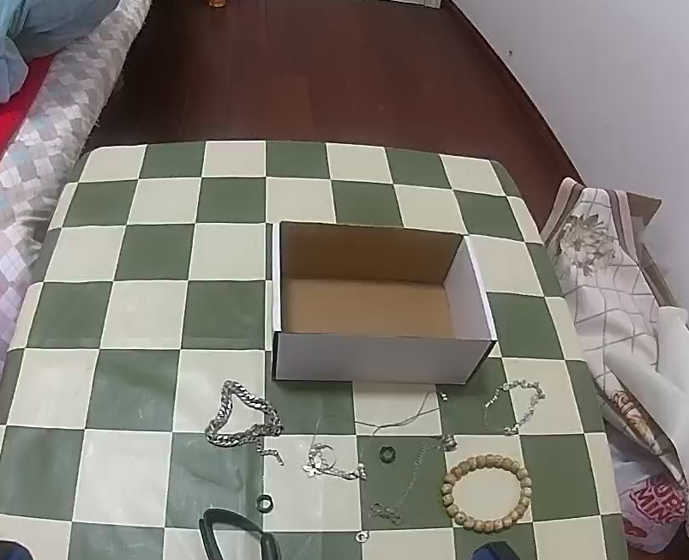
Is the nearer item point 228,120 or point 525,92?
point 228,120

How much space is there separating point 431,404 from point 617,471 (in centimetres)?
57.4

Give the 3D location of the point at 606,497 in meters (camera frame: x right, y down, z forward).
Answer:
(0.254, 0.184, 0.417)

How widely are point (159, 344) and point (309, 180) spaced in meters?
0.28

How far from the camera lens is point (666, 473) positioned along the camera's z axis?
723mm

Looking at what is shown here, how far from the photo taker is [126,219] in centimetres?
54.4

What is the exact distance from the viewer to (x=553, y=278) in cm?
58.3

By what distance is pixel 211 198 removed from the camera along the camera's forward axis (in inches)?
22.80

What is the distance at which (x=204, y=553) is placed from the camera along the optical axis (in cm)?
33.7

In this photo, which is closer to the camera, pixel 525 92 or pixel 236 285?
pixel 236 285

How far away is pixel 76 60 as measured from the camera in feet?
2.54

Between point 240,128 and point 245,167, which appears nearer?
point 245,167

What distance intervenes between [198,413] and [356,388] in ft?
0.45

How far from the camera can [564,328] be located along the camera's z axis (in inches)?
21.07

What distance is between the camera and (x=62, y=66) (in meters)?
0.74

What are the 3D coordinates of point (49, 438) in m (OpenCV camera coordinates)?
(-0.244, 0.126, 0.371)

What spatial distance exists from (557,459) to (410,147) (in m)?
1.19
